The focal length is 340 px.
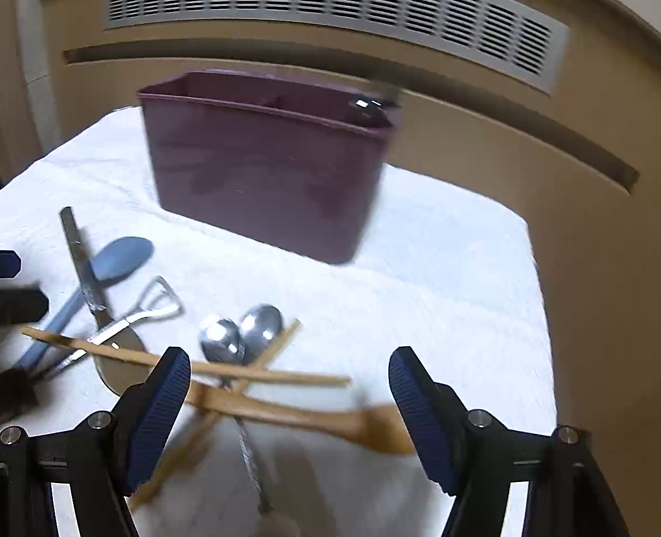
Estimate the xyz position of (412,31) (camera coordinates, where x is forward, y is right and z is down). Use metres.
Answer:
(0.261, 0.087, -0.227)

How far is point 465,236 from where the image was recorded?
29.3 cm

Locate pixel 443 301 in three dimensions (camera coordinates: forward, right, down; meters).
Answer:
(0.235, 0.083, 0.024)

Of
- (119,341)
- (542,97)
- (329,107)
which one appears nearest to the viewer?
(119,341)

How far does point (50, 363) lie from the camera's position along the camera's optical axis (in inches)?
5.76

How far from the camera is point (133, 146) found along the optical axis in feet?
1.082

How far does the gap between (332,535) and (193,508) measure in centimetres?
6.6

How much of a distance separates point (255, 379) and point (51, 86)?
2.261 feet

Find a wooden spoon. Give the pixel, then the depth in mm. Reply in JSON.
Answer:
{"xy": [320, 418], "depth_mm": 158}

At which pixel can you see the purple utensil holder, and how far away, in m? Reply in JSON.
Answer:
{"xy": [265, 175], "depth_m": 0.208}

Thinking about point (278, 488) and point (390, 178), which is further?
point (390, 178)

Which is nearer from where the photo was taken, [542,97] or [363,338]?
[363,338]

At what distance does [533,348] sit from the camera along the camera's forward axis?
21.4 centimetres

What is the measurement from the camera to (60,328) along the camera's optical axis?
162mm

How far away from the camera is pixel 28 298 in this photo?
0.107 m

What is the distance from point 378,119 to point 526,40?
0.651 ft

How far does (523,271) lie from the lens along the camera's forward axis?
0.273 meters

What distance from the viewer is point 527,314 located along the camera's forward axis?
0.237m
